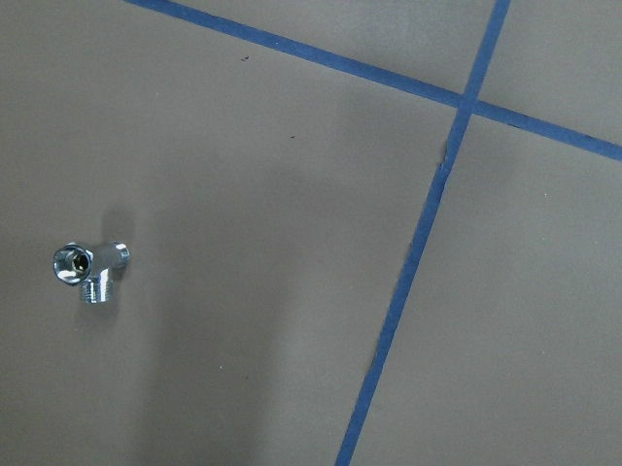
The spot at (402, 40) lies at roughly 12.4 in from the camera.
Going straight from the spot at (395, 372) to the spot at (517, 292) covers 4.1 in.
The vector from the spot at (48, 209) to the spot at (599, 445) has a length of 17.1 in.
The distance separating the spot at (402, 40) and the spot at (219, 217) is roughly 7.1 in.
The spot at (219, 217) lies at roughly 12.8 in from the camera.
